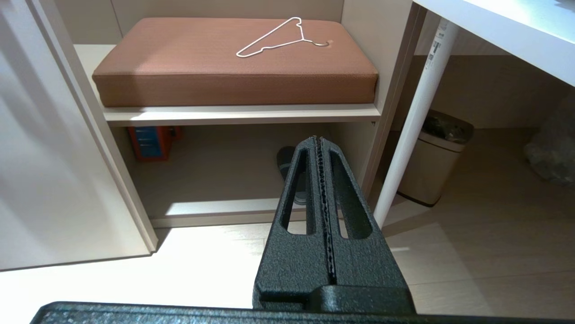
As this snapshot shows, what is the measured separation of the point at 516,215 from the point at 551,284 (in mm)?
258

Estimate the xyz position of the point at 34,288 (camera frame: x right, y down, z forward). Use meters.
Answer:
(-0.690, 0.342, 0.787)

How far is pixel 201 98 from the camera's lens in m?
0.721

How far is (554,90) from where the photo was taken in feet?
4.520

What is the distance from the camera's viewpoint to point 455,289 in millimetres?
841

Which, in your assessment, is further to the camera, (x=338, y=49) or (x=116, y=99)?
(x=338, y=49)

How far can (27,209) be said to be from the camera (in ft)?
2.259

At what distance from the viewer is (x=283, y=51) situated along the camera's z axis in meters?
0.788

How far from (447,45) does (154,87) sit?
63.8cm

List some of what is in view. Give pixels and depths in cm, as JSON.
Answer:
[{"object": "bin", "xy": [434, 157], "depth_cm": 94.8}]

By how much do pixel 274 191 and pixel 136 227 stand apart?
437 mm

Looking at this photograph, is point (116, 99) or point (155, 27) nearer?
point (116, 99)

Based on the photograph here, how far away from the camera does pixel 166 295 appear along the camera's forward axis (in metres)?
0.791

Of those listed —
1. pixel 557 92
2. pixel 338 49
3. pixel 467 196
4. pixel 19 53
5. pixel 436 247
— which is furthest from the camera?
pixel 557 92

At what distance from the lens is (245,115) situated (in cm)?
71.7

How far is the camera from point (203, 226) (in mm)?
963

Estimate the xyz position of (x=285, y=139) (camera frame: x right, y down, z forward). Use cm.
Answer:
(-1.1, -9.8, 121.5)

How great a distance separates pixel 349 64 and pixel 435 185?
1.784 feet
